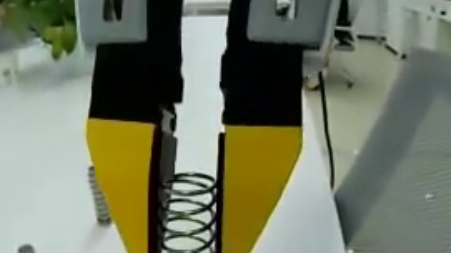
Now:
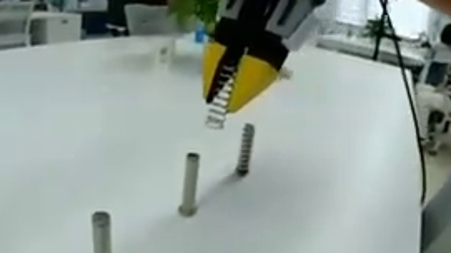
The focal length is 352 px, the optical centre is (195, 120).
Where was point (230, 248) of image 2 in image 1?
out of view
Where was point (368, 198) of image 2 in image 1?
hidden
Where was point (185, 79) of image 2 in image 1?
[33, 98]
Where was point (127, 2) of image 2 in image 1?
out of view
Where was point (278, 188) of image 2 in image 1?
hidden
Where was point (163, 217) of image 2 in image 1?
out of view
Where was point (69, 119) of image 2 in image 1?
out of view
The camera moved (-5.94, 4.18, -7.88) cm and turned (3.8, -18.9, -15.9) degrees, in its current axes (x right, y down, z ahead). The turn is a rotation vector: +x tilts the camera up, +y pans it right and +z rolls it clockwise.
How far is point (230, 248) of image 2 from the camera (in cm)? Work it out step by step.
In image 1: out of view, so can't triangulate
Estimated depth ≈ 27.1 cm
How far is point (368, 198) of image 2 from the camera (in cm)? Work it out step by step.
In image 1: hidden, so can't triangulate
Estimated depth ≈ 36.0 cm
